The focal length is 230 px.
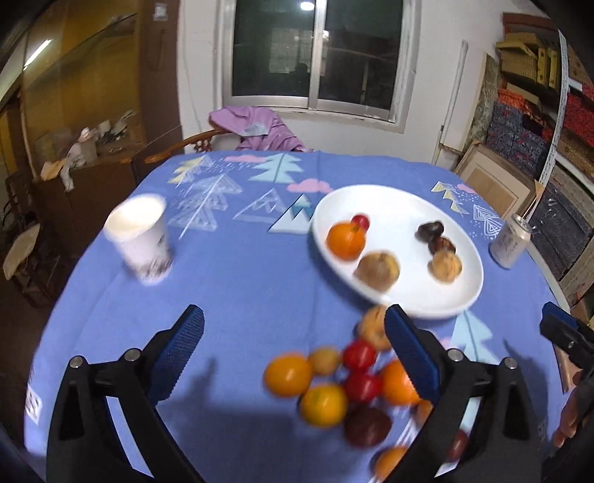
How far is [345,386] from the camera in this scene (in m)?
0.153

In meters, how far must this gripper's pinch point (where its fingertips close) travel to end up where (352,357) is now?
0.086

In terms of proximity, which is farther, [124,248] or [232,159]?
[232,159]

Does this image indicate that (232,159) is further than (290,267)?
Yes

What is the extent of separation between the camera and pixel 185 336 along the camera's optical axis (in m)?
0.086

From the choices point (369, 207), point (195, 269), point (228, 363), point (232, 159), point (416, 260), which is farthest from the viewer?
point (232, 159)

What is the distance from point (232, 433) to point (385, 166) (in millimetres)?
603

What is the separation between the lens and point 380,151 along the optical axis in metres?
1.305

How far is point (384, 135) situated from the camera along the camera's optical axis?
1235 millimetres

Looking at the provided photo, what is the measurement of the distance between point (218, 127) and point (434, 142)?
1352mm

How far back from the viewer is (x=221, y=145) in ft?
4.087

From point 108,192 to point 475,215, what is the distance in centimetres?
137.1

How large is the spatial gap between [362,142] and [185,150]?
1085mm

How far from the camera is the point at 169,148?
0.825m

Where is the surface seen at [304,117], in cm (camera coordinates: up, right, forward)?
(74.9, 6.5, 120.3)

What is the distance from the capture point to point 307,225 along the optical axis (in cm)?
33.4

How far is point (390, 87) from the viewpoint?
1116 millimetres

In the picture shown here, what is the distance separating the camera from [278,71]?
43.42 inches

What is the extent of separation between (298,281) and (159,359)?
202mm

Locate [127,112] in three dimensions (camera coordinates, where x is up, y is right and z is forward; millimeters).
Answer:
(742, -935, 865)

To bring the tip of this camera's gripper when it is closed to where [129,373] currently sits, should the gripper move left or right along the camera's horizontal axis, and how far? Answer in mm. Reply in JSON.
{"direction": "left", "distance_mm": 54}

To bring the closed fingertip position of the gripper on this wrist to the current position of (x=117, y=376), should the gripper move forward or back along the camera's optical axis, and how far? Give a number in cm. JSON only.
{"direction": "back", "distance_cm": 8.2}

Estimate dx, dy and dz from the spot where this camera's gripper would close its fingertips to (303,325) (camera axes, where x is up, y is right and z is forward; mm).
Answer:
(-45, 10, 87)

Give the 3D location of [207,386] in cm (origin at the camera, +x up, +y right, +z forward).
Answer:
(-12.3, -7.5, 16.1)

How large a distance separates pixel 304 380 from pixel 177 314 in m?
0.147

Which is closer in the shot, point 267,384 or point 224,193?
point 267,384

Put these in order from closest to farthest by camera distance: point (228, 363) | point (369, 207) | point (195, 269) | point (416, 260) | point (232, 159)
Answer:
point (228, 363) < point (195, 269) < point (416, 260) < point (369, 207) < point (232, 159)
